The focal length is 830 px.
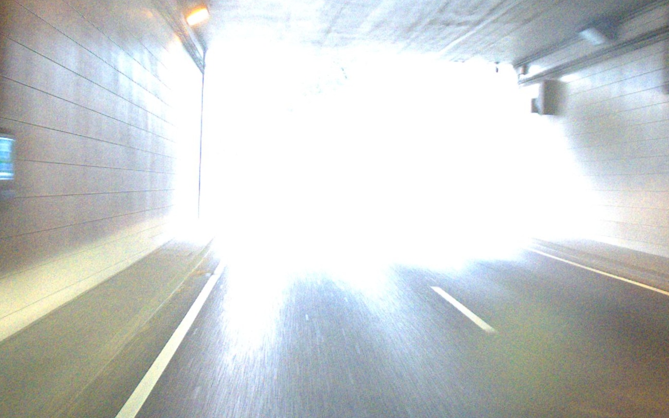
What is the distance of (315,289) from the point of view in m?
11.2

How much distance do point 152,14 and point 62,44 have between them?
5259mm

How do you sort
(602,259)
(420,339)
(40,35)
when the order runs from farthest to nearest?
(602,259), (420,339), (40,35)

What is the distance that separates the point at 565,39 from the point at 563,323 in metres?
12.1

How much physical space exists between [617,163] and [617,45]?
2.31m

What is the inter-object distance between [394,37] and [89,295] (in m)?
12.7

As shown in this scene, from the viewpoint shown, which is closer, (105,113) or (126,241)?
(105,113)

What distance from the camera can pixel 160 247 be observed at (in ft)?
48.3

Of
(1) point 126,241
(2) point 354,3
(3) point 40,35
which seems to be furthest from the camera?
(2) point 354,3

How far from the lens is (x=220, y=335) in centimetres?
806

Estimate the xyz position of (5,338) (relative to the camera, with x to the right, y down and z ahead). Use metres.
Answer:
(-2.58, 0.97, 6.56)

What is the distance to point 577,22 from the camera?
58.0ft

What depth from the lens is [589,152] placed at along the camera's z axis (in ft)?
60.5

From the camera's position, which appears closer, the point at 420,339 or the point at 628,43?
the point at 420,339

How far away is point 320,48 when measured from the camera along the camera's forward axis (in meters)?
22.2

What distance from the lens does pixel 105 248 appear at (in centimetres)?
1015

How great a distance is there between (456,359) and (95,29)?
5290mm

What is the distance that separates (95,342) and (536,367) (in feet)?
12.0

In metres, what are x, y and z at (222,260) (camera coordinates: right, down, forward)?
(-1.97, 0.86, 14.69)

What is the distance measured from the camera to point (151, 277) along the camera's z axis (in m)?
11.0

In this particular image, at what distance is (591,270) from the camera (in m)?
13.6

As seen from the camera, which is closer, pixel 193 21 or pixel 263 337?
pixel 263 337

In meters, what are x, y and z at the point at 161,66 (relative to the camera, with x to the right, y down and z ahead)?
(-2.95, -2.32, 14.12)
